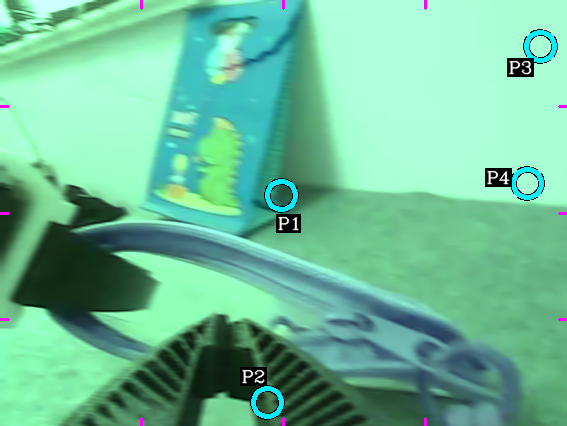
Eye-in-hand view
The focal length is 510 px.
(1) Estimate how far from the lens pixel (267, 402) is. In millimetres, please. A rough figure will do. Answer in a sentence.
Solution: The camera sees pixel (267, 402) at a depth of 97mm.
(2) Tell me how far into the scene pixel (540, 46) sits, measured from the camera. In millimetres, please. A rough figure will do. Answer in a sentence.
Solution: The camera is separated from pixel (540, 46) by 406mm.
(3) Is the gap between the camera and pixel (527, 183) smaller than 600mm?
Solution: yep
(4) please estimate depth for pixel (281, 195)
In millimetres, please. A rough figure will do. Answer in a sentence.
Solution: Along the camera's viewing axis, pixel (281, 195) is 576mm out.
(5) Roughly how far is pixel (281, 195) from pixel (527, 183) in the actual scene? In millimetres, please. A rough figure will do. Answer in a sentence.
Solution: The Euclidean distance from pixel (281, 195) to pixel (527, 183) measures 248mm.
